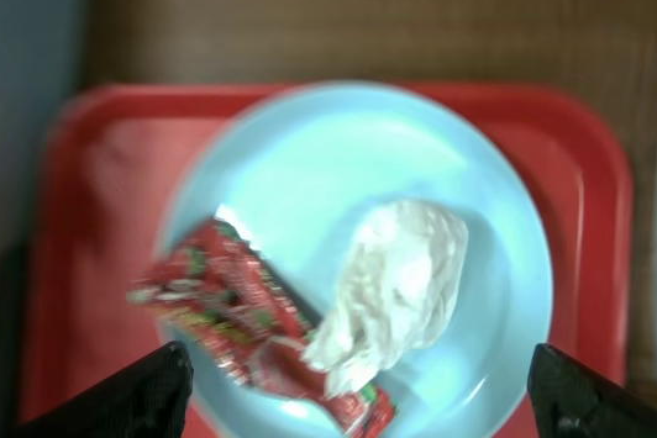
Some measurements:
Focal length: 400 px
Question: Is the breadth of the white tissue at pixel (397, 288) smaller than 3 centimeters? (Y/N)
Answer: N

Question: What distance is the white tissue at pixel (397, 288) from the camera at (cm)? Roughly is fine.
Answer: ~18 centimeters

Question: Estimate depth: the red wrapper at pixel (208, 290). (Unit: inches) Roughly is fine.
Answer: ~8 inches

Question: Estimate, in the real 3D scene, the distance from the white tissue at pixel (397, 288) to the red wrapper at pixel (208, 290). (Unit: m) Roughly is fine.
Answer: ~0.09 meters

